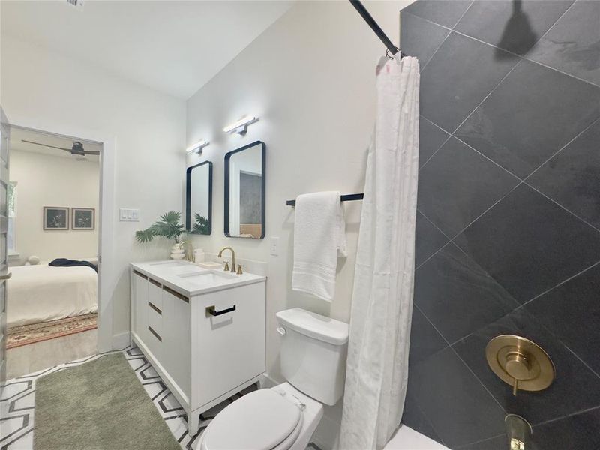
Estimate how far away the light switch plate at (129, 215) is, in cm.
244.9
